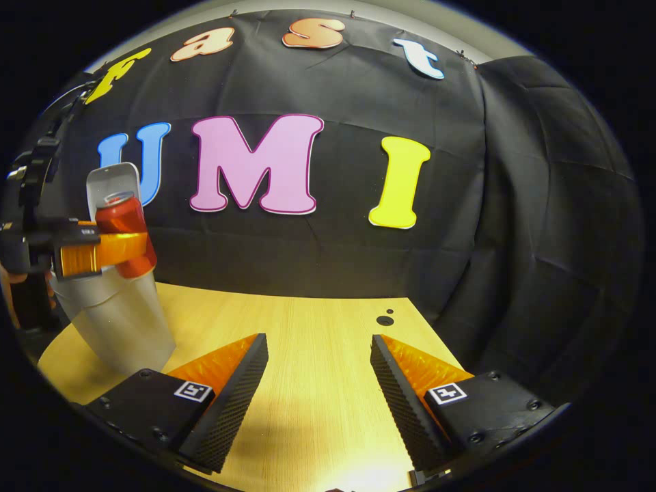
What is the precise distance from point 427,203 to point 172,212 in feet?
2.543

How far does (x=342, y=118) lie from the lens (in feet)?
1.606

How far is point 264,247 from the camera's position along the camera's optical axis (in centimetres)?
61.2

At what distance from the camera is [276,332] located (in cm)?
52.9

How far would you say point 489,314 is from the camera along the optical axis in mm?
617

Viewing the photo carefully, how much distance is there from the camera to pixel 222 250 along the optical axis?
601 mm

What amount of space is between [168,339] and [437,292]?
0.925m

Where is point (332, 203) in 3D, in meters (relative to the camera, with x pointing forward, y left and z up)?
(0.581, -0.013, 0.131)

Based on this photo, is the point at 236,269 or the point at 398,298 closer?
the point at 236,269

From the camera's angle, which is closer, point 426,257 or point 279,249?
point 279,249

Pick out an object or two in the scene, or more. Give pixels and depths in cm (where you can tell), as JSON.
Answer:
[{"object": "can", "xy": [121, 213]}, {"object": "raised lid", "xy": [111, 181]}, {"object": "light wooden table", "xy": [317, 321], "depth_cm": 60.0}]

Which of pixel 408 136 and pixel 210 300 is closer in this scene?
pixel 408 136

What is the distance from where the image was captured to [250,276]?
65.8cm

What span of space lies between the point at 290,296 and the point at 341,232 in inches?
11.76

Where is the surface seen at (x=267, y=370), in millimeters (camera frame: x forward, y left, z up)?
(393, 128, -310)

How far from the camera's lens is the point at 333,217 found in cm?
60.0

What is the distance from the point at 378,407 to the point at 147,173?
2.925ft

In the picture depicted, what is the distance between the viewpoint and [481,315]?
0.650 metres
